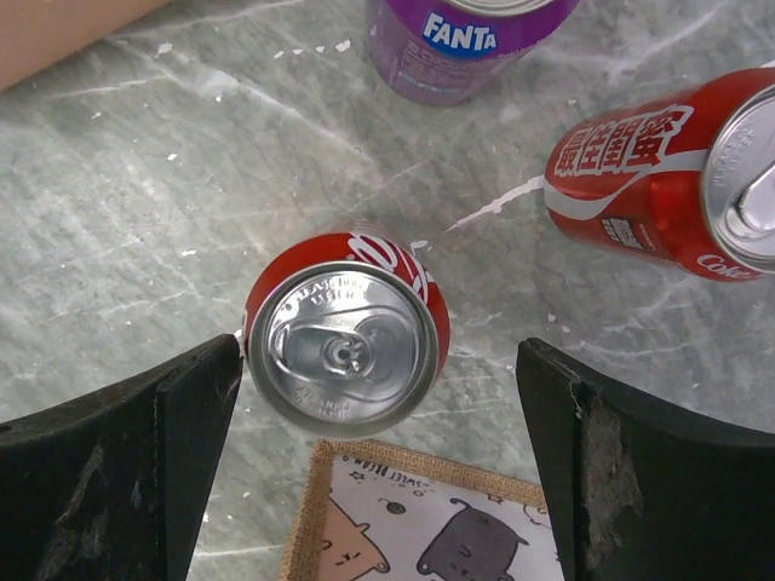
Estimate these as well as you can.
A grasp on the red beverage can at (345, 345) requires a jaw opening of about 60 millimeters.
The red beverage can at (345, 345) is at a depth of 135 millimeters.
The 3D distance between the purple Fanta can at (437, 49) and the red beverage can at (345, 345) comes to 88 millimeters.
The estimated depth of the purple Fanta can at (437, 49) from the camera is 135 millimeters.
